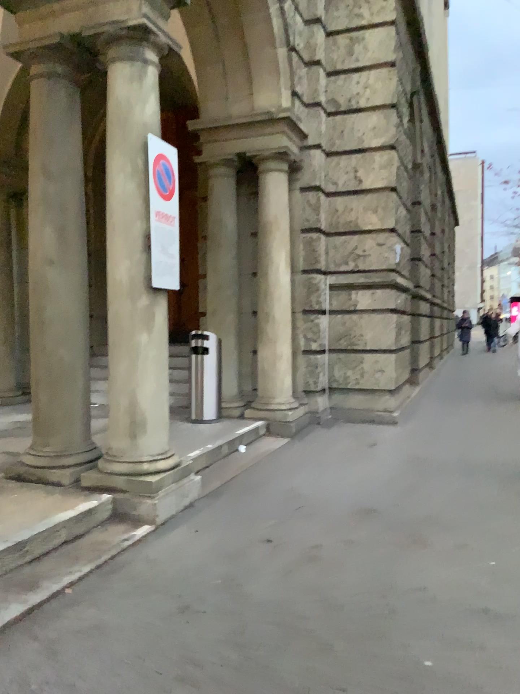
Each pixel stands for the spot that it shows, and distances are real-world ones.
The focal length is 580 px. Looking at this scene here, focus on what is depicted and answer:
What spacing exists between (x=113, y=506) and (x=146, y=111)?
104 inches

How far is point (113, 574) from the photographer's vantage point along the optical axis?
2.99 m

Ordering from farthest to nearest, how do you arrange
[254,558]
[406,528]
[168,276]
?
1. [168,276]
2. [406,528]
3. [254,558]

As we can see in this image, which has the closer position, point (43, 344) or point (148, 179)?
point (148, 179)

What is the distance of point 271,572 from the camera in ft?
10.0

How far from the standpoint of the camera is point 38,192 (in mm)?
4074

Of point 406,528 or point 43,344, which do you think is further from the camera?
point 43,344

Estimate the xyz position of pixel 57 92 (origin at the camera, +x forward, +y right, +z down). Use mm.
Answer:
(4105, -1440, -1761)

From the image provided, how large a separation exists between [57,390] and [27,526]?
3.91 ft

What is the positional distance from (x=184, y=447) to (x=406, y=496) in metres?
1.69

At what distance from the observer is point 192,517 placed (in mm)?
3840

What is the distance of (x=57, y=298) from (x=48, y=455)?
3.71 feet

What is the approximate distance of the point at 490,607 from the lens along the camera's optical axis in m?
2.70

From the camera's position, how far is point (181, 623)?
2.55 meters

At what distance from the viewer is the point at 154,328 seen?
3.91 m

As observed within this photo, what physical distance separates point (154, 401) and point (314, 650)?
2022 millimetres

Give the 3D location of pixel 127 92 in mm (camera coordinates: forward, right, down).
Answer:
(3863, -883, -1657)

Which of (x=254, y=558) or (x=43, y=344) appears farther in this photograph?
(x=43, y=344)

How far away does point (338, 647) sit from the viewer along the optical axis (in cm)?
237

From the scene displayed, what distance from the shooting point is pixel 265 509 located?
402 centimetres

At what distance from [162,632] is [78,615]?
1.36ft

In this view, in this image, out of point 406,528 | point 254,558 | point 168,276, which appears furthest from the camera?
point 168,276

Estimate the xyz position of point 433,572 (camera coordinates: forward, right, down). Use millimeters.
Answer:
(3061, 927, 1235)
